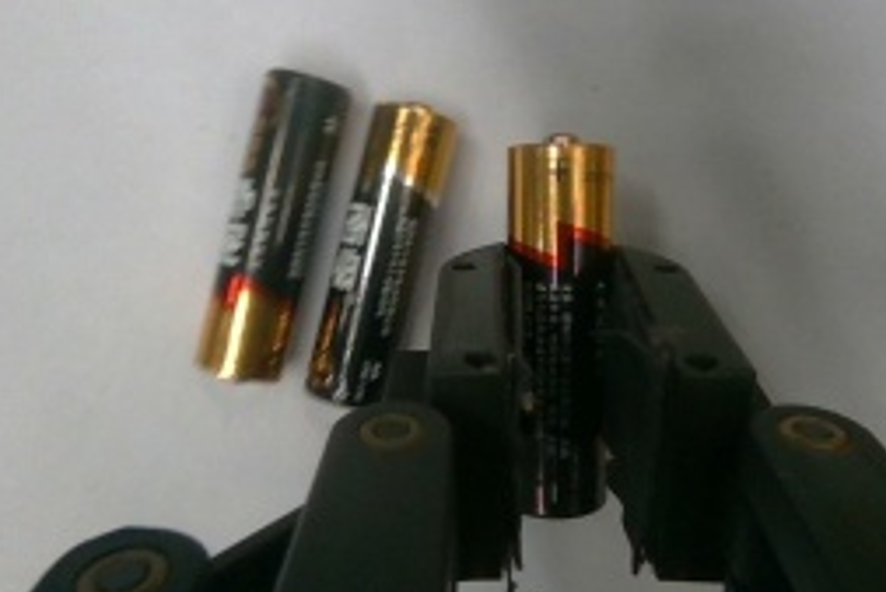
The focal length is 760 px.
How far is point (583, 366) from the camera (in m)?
0.095
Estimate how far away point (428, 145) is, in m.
0.120
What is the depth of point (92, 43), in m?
0.127
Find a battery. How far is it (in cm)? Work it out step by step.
Position in the image: (306, 103)
Opposite edges: (233, 381), (309, 75)
Size in the image = √((309 - 233)² + (381 - 75)²) = 315 px
True size ≈ 4.9 cm
Distance = focal length × true size / size in the image = 760 × 4.9 / 315 = 11.8 cm
